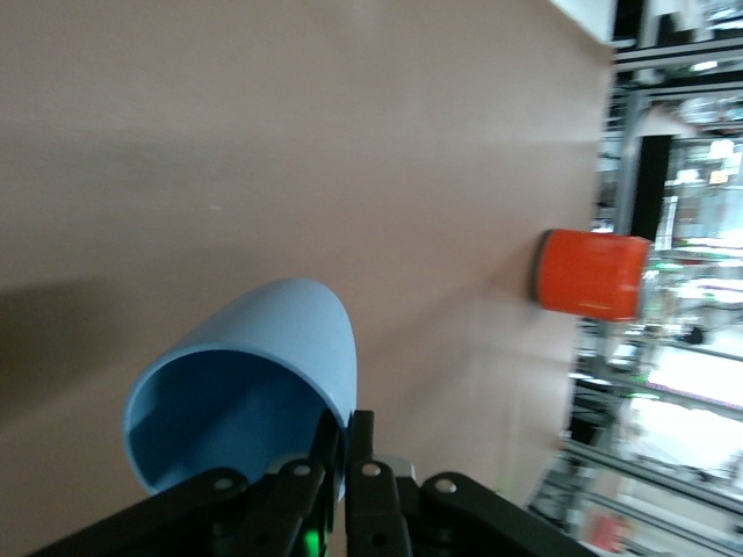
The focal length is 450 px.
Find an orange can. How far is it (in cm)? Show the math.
Location: (586, 273)
Endpoints: (536, 263), (641, 282)
Apparent size = sqrt((641 - 536)^2 + (282 - 263)^2) = 107 px
Real size ≈ 19.2 cm
Distance = focal length * real size / apparent size = 450 * 19.2 / 107 = 80.7 cm
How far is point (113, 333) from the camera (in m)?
0.290
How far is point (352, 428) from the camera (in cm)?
14.6
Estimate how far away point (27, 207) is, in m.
0.243
